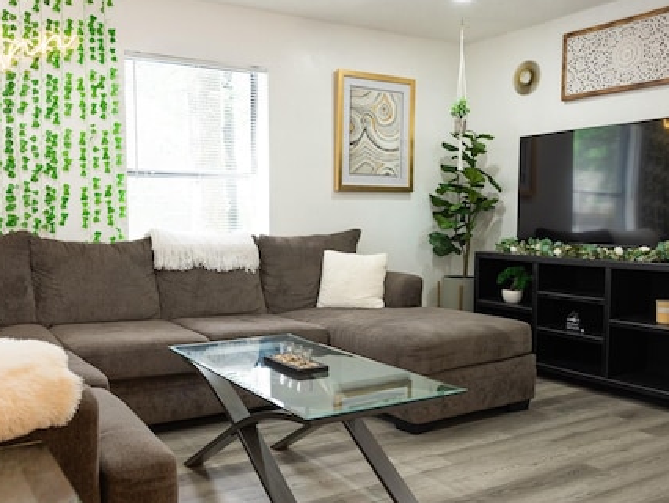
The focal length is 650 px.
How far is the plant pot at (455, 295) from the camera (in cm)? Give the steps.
Endpoints: (437, 293), (474, 293)
True span ~ 29.1 cm
Span in pixels = 474 - 437 = 37 px
Distance = focal length * true span / span in pixels = 650 * 29.1 / 37 = 511.2 cm
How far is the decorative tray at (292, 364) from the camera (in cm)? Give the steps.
Endpoints: (266, 355), (324, 375)
True span ~ 22.7 cm
Span in pixels = sqrt((324 - 266)**2 + (375 - 355)**2) = 61 px
Distance = focal length * true span / span in pixels = 650 * 22.7 / 61 = 241.9 cm
